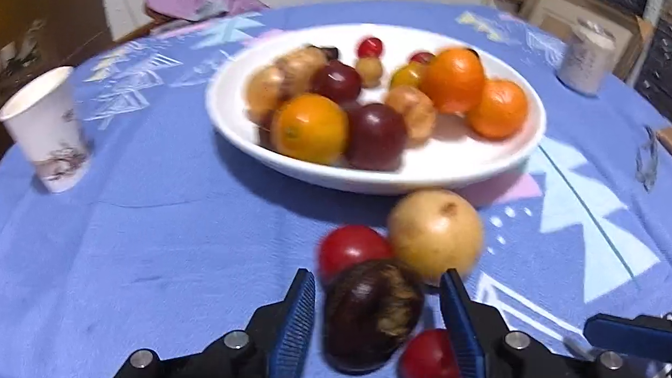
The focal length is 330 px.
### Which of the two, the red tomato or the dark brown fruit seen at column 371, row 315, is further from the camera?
the red tomato

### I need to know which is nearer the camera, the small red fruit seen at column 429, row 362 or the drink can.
the small red fruit

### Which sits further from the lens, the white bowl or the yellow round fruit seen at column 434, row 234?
the white bowl

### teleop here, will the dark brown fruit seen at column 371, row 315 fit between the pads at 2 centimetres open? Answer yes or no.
no

